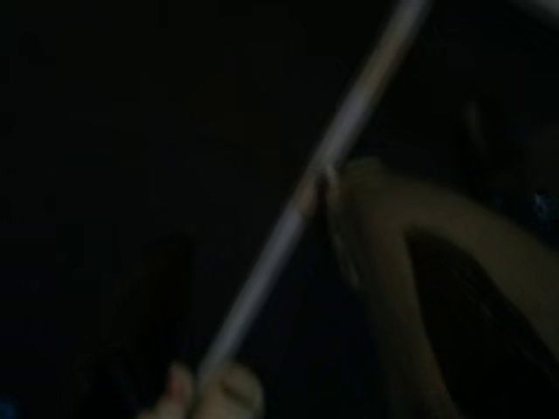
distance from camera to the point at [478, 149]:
58.6cm.
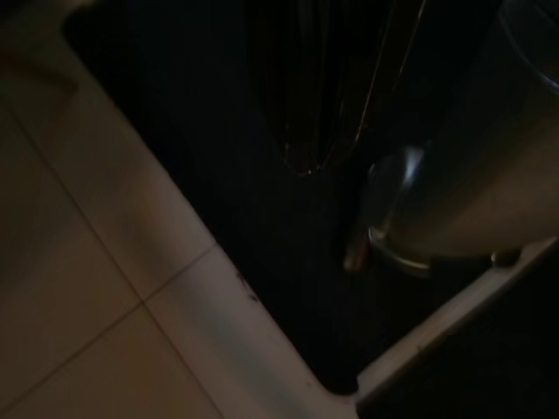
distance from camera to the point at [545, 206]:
20.0cm.
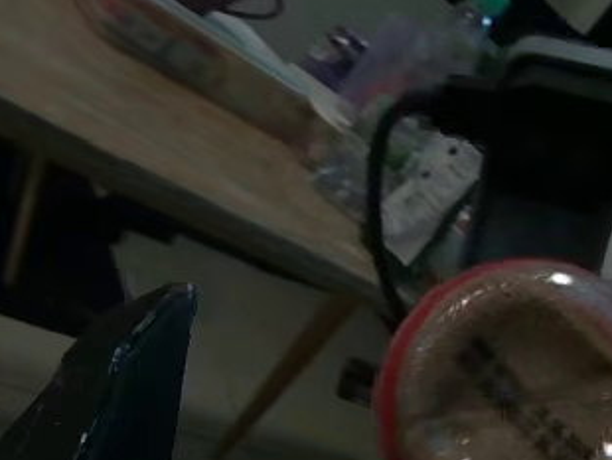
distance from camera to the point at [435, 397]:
10.6cm.
